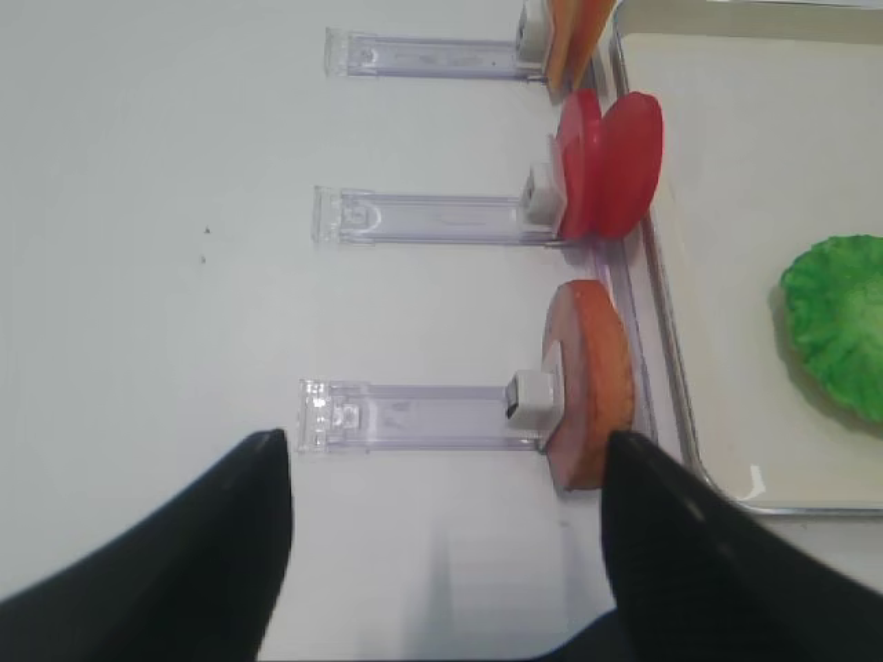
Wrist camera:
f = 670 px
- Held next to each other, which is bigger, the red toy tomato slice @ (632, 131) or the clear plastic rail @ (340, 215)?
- The clear plastic rail.
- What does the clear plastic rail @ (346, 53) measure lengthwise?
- 135 millimetres.
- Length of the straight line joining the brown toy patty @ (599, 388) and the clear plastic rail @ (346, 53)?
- 320 millimetres.
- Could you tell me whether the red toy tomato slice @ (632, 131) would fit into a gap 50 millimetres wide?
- Yep.
